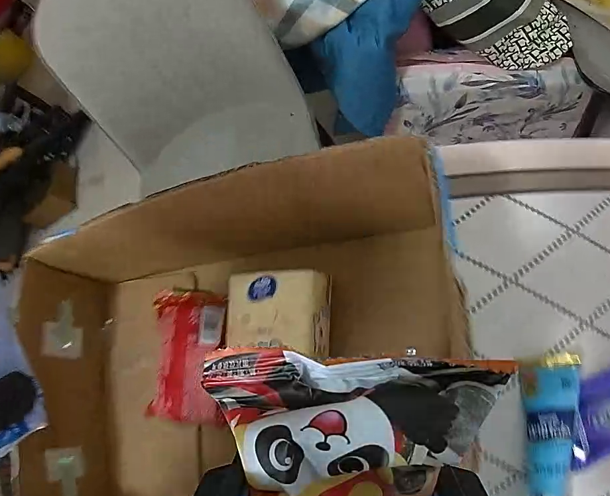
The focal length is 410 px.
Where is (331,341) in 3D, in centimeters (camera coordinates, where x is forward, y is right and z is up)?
(27.8, 1.8, -6.4)

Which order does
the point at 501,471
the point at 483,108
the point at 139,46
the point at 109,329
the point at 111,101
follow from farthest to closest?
1. the point at 483,108
2. the point at 111,101
3. the point at 139,46
4. the point at 109,329
5. the point at 501,471

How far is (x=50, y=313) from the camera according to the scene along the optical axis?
31.2 centimetres

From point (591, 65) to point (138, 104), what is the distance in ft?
2.762

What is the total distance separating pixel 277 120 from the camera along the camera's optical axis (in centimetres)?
72.7

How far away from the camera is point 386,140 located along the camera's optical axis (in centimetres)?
19.2

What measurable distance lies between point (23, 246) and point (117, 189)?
705 mm

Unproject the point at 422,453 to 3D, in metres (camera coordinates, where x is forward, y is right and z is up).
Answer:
(0.084, 0.027, -0.047)

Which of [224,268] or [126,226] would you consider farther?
[224,268]

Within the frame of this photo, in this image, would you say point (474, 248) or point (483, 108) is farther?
point (483, 108)

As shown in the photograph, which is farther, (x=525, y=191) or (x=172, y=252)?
(x=172, y=252)

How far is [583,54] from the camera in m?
0.579

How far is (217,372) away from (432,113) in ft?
2.747

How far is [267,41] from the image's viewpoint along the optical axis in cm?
61.0

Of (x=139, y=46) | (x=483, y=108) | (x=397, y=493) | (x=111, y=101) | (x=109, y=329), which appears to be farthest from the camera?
(x=483, y=108)

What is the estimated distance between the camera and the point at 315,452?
8.6 centimetres

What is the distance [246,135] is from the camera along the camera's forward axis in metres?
0.738

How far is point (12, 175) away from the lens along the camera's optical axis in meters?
1.417

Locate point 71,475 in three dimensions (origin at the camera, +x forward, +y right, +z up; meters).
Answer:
(0.285, -0.219, -0.191)

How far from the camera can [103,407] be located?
34.0 centimetres

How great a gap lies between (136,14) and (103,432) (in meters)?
0.603

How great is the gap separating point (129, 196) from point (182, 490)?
1.364 metres

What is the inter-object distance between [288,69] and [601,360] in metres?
0.627
